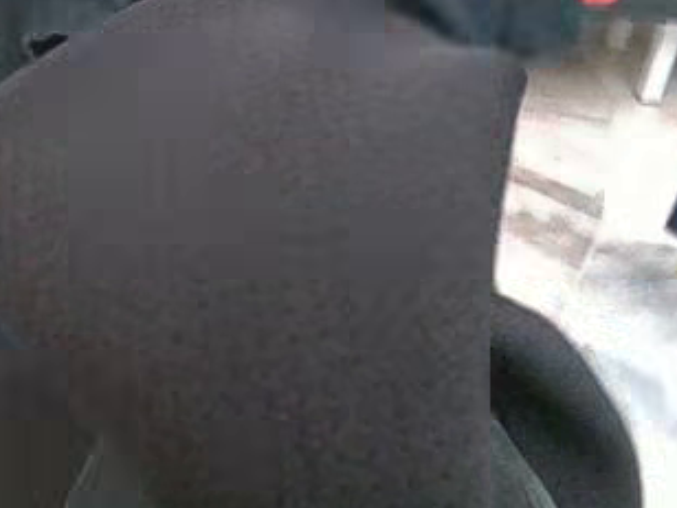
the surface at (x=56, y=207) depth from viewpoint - 6.8 centimeters
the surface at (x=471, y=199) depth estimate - 6.7 centimeters
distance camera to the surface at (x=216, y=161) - 6.7 centimeters
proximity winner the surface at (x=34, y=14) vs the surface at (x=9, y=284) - The surface at (x=9, y=284)
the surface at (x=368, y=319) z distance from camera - 6.0 centimeters
